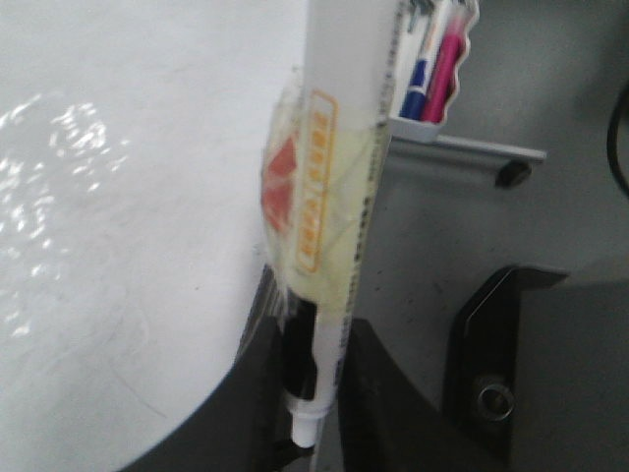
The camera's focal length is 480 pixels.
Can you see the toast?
nope
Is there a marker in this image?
yep
